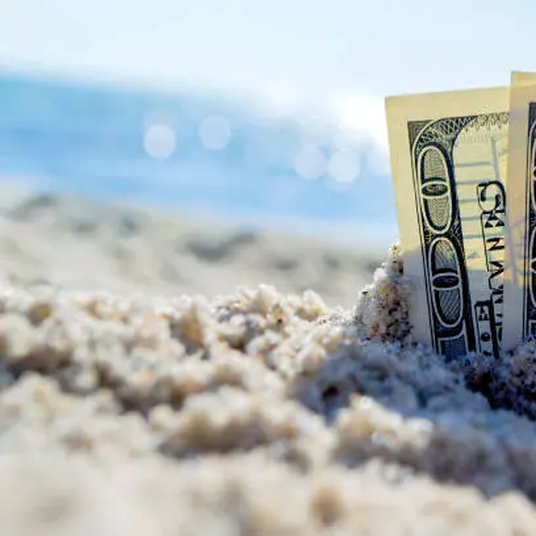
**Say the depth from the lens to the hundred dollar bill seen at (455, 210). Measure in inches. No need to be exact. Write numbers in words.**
Seven inches.

